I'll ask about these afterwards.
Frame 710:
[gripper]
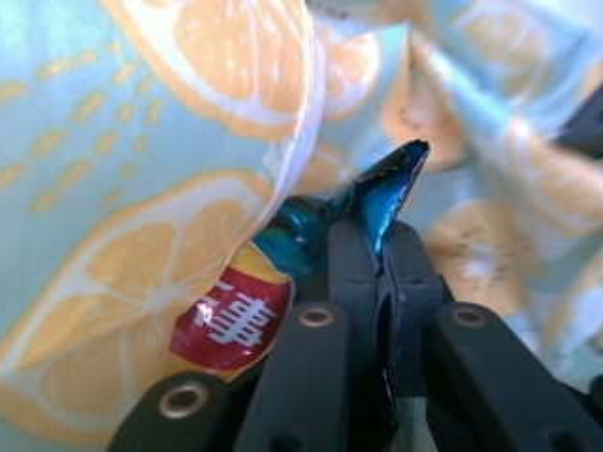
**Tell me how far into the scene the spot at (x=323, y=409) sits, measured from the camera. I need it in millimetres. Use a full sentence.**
From where the picture was taken, the spot at (x=323, y=409) is about 53 mm away.

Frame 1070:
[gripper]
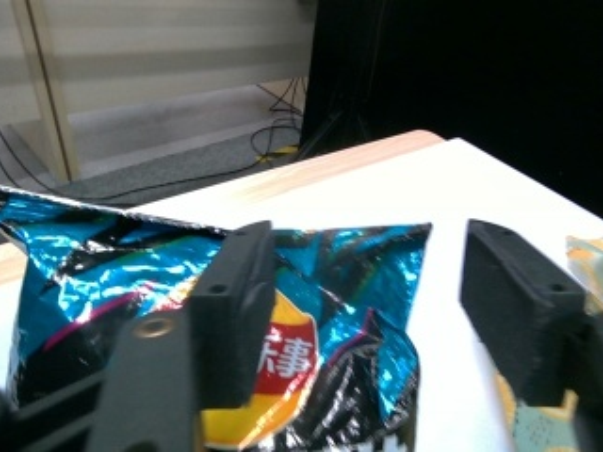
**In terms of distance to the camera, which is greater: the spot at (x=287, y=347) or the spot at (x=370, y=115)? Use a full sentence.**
Looking at the spot at (x=287, y=347) and the spot at (x=370, y=115), the one further back is the spot at (x=370, y=115).

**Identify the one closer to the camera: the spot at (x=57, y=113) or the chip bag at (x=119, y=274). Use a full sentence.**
Comparing the spot at (x=57, y=113) and the chip bag at (x=119, y=274), the smaller distance from the camera belongs to the chip bag at (x=119, y=274).

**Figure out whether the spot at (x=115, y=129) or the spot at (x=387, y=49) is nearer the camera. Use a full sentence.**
Of the spot at (x=387, y=49) and the spot at (x=115, y=129), the lower depth value goes to the spot at (x=387, y=49).

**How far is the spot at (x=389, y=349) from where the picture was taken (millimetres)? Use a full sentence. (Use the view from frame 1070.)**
The spot at (x=389, y=349) is at a depth of 148 mm.

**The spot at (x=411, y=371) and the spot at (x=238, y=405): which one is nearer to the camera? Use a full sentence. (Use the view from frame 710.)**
In the comparison between the spot at (x=411, y=371) and the spot at (x=238, y=405), the closer to the camera is the spot at (x=238, y=405).

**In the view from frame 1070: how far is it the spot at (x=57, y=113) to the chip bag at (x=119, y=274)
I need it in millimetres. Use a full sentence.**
The real-world distance between the spot at (x=57, y=113) and the chip bag at (x=119, y=274) is approximately 1407 mm.

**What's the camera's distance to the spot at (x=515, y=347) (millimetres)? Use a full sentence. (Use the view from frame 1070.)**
From where the picture was taken, the spot at (x=515, y=347) is about 76 mm away.

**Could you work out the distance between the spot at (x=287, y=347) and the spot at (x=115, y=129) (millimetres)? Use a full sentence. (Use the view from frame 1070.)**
The actual distance between the spot at (x=287, y=347) and the spot at (x=115, y=129) is close to 1759 mm.

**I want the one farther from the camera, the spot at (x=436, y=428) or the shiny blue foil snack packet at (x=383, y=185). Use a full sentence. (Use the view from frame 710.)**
Looking at the spot at (x=436, y=428) and the shiny blue foil snack packet at (x=383, y=185), the one further back is the shiny blue foil snack packet at (x=383, y=185).

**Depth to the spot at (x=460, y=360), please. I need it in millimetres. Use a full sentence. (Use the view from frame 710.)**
The depth at the spot at (x=460, y=360) is 61 mm.

